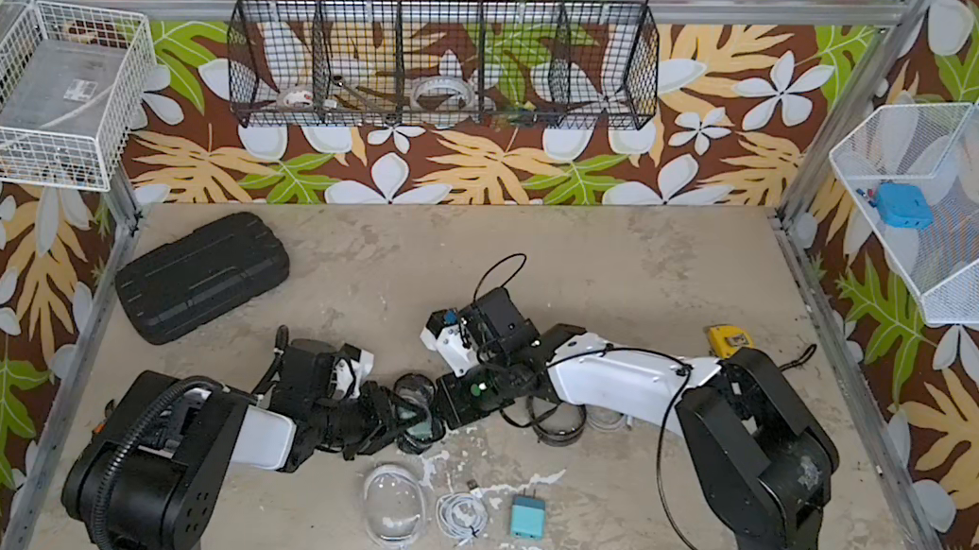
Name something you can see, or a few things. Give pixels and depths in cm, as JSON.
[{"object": "black wire basket", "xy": [405, 51], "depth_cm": 99.8}, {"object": "blue object in basket", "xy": [899, 204], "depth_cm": 87.2}, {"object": "black ribbed hard case", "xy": [238, 255], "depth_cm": 109.8}, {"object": "teal charger plug", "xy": [528, 516], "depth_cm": 87.3}, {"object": "small white coiled cable", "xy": [464, 516], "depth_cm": 89.1}]
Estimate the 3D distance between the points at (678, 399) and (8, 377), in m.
0.842
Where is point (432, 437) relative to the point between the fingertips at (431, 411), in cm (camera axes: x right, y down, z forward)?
0.1, 3.3, -0.9
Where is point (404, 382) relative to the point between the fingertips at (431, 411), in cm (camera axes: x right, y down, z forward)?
-3.7, -3.9, 1.2
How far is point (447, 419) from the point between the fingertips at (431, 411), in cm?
9.8
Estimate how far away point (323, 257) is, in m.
1.169
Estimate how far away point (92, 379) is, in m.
1.026
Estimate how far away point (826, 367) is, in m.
1.047
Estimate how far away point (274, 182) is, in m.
1.236
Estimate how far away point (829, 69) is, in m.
1.060
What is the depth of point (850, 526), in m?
0.889
